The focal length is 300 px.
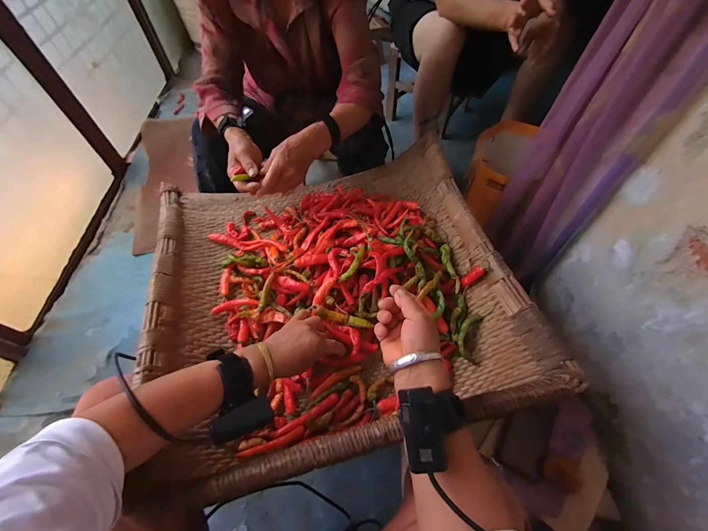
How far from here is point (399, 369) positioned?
0.34m

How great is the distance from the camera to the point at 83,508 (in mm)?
235

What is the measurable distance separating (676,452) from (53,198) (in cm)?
166.5

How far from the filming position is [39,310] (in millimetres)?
930

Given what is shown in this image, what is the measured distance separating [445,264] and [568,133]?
1.037ft

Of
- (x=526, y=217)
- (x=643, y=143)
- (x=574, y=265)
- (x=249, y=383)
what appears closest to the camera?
(x=249, y=383)

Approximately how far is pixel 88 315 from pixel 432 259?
1.04m

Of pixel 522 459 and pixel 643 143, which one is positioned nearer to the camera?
pixel 643 143

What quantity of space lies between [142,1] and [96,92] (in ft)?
2.33

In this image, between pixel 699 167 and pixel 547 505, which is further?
pixel 547 505

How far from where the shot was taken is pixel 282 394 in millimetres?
490

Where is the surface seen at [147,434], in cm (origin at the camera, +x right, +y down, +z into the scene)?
(-21.2, 17.4, 31.3)

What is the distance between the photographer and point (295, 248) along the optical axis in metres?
0.63

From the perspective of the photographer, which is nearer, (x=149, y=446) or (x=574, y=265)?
(x=149, y=446)

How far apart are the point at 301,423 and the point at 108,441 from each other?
24.6cm

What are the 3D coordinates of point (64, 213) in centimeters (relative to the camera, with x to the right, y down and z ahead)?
(-100.4, -18.1, 105.6)

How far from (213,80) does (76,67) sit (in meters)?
0.95

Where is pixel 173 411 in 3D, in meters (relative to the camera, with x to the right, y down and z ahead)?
(-0.191, 0.155, 0.322)

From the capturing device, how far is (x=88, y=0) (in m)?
1.22

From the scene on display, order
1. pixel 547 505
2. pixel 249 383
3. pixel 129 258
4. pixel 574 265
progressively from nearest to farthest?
pixel 249 383
pixel 547 505
pixel 574 265
pixel 129 258

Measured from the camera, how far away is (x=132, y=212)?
3.885 ft

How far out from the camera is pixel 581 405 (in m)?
0.58

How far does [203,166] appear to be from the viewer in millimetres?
772
